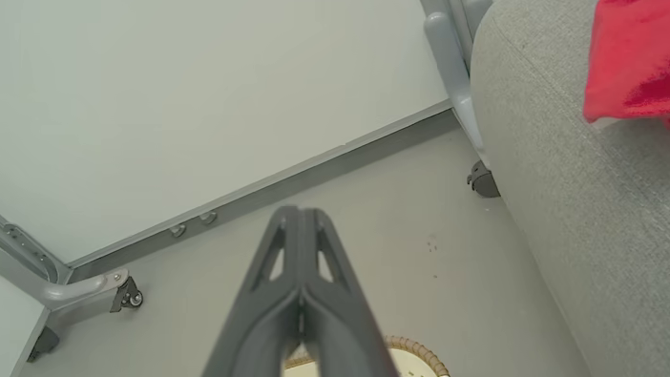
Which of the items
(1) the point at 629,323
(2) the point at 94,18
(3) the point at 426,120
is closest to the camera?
(1) the point at 629,323

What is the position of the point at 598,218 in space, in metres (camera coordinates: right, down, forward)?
(0.161, 0.018, 0.305)

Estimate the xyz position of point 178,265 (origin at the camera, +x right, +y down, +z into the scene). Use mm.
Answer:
(-340, 169, 993)

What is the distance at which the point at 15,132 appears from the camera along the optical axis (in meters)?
0.827

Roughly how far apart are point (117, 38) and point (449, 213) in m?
0.612

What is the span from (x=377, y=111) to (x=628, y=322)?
626 mm

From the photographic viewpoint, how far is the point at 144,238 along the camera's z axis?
1021mm

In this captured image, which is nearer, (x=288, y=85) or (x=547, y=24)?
(x=547, y=24)

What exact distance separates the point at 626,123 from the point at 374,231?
533mm

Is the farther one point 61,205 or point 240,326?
point 61,205

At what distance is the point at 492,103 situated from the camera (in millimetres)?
471

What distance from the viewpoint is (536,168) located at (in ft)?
1.240

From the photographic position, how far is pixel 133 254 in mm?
1090

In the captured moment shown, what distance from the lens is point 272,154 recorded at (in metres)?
0.904

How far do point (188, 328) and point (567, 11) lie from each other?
75.3 centimetres

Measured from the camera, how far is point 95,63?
2.494 ft

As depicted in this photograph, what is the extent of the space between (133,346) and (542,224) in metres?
0.780

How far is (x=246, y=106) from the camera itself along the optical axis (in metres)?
0.836

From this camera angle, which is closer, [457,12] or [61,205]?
[457,12]

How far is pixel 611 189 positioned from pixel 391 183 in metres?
0.586

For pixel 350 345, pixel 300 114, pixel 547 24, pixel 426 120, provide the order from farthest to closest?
pixel 426 120
pixel 300 114
pixel 547 24
pixel 350 345

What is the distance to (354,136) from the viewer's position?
35.15 inches

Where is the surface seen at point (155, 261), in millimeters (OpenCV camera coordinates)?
(-415, 168, 1046)
